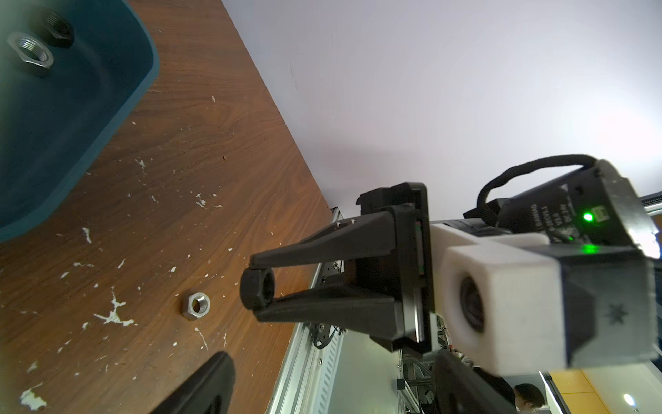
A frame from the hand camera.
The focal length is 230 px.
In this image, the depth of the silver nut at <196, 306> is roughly 24.7 cm.
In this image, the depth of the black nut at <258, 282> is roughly 12.1 cm.
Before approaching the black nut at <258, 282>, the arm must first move 3.8 cm to the left and 0.8 cm up.
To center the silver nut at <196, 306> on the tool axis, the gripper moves 14.3 cm to the left and 9.6 cm down.
